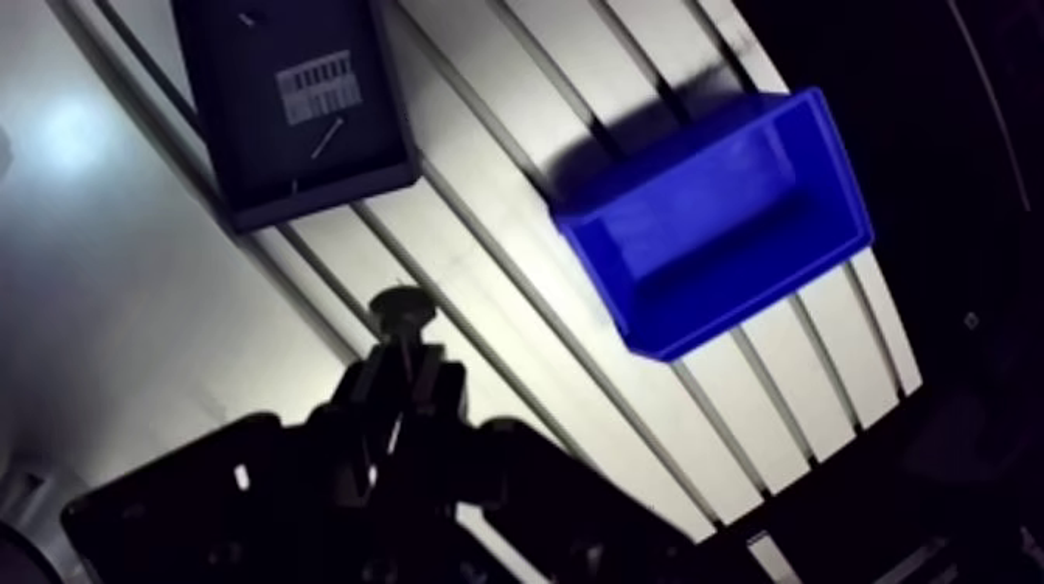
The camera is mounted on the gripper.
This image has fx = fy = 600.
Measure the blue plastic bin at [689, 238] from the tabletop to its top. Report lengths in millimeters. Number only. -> 74
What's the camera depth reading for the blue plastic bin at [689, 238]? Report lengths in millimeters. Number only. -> 383
